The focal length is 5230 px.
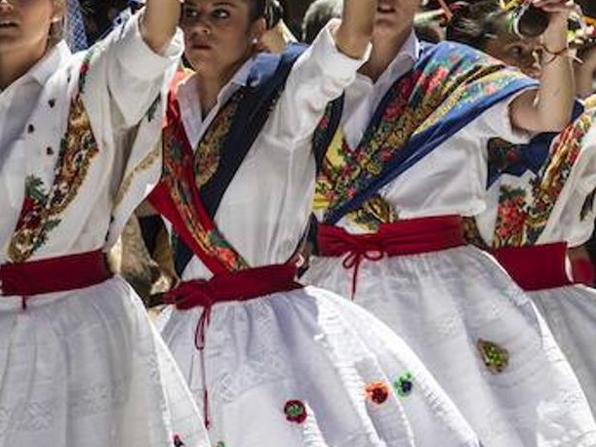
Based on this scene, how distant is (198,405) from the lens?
12.2 m

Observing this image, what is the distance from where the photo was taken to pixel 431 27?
14679 mm

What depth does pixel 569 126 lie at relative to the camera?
46.7 feet

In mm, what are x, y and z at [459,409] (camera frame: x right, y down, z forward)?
(408, 469, 13194)

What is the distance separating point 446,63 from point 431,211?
0.39 metres

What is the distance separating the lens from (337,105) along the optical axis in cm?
1301

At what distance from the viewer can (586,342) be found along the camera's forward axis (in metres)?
14.1

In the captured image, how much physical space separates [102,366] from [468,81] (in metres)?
2.25

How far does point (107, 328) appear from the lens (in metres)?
11.6

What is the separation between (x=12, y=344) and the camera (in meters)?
11.5

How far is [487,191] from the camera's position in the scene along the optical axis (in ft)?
46.6

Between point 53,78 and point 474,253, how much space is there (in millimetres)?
2204

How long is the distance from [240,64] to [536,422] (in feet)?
4.64

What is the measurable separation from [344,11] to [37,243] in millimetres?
1028

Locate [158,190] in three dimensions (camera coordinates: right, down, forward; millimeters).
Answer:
(-335, -78, 12565)

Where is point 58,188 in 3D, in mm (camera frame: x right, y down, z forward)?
(-531, -77, 11596)

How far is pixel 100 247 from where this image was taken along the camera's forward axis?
11.7 m

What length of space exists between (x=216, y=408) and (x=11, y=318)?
2.75 ft
